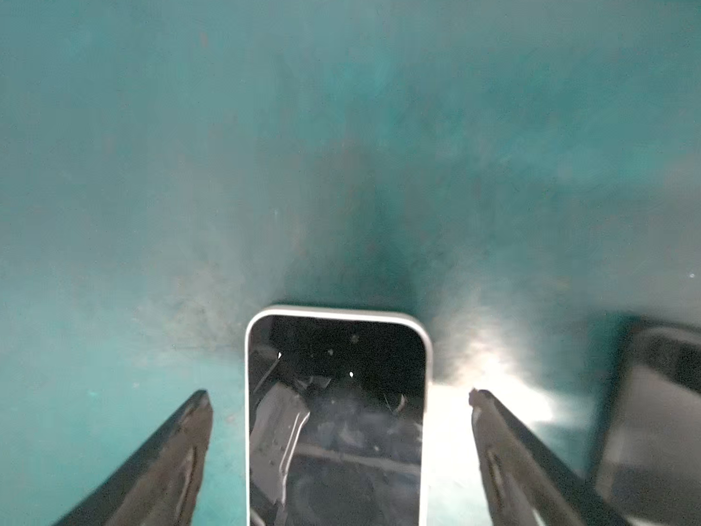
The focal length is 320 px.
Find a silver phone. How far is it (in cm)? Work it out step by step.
Location: (336, 366)
Endpoints: (247, 416), (424, 416)
Size in pixels = 424 - 247 = 177 px
Physical size ≈ 7.3 cm
Depth = focal length · physical size / size in pixels = 320 · 7.3 / 177 = 13.2 cm
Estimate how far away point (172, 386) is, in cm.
14.2
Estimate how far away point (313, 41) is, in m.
0.126
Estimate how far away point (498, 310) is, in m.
0.124
